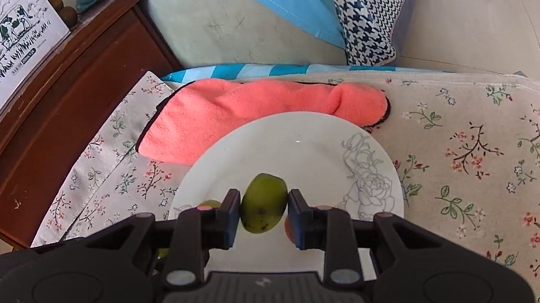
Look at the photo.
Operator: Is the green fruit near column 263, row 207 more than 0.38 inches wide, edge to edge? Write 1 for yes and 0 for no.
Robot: 1
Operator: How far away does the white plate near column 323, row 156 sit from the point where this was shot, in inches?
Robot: 9.4
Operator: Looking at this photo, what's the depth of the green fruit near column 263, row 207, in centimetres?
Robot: 13.1
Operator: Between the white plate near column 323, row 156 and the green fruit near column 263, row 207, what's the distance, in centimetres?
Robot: 12.0
